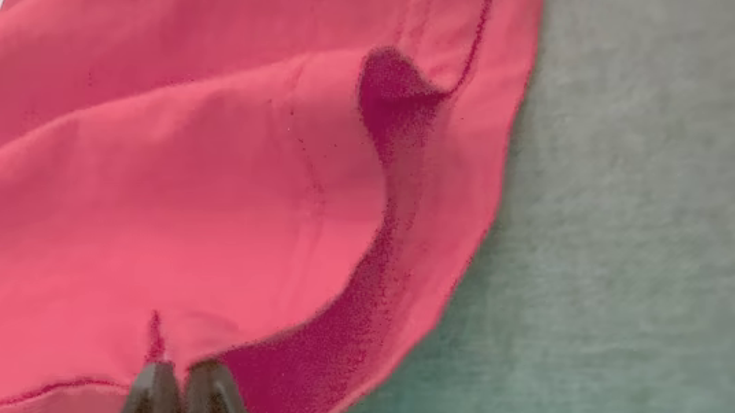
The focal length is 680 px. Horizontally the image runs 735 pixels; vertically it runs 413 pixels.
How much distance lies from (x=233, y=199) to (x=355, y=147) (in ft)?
0.09

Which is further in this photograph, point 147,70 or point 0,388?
point 147,70

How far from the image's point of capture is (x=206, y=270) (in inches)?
5.56

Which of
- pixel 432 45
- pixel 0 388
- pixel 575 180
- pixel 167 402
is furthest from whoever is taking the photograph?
pixel 432 45

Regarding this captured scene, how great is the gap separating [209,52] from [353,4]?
36 mm

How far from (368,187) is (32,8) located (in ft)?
0.34

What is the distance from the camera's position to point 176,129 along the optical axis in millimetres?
146

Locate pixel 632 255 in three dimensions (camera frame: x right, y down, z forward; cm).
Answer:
(4.6, 1.0, 13.6)

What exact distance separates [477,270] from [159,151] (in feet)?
0.23

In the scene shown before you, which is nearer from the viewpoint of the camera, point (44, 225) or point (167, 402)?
point (167, 402)

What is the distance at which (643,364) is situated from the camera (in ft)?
0.41

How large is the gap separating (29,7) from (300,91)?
0.09m

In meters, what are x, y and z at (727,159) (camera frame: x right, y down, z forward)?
(0.063, -0.007, 0.146)

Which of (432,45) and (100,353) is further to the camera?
(432,45)

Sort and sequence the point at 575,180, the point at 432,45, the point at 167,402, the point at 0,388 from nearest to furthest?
the point at 167,402, the point at 0,388, the point at 575,180, the point at 432,45

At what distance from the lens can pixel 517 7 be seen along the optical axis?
0.569 feet

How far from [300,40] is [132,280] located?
0.07 m

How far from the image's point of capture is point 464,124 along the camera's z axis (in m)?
0.15

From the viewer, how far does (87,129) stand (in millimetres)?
152

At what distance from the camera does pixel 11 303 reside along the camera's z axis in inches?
5.70

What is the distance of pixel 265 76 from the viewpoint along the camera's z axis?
145 millimetres

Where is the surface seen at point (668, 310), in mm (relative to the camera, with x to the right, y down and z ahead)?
(50, 18, 130)

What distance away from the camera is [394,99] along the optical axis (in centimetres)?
15.9
